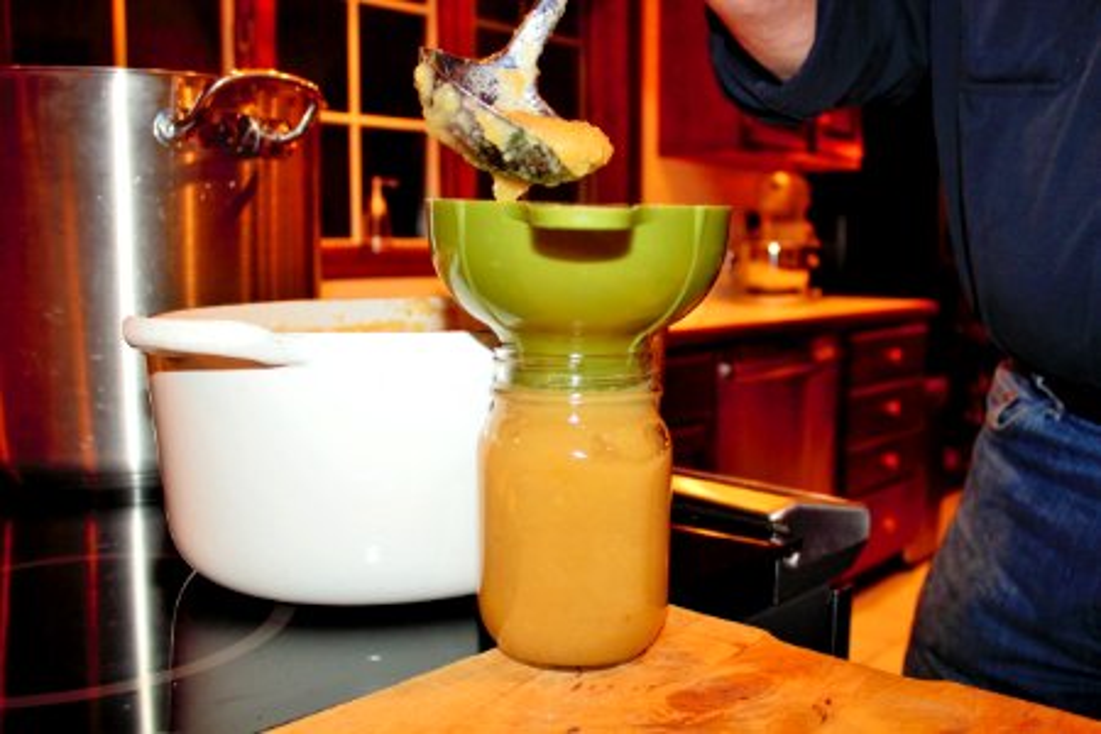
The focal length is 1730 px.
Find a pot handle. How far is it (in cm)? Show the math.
Position in the image: (211, 341)
Endpoints: (123, 329), (304, 353)
Span in pixels = √((304 − 123)² + (353 − 329)²) = 183 px
Actual span ≈ 9.3 cm
Depth = focal length × actual span ÷ span in pixels = 1730 × 9.3 ÷ 183 = 87.9 cm
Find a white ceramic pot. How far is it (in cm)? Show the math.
Position in the image: (319, 446)
Endpoints: (123, 329), (475, 510)
Span in pixels = √((475 − 123)² + (510 − 329)²) = 396 px
Actual span ≈ 21.0 cm
Depth = focal length × actual span ÷ span in pixels = 1730 × 21.0 ÷ 396 = 91.7 cm
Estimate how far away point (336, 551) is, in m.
0.918
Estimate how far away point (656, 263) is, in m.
0.845
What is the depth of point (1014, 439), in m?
1.355
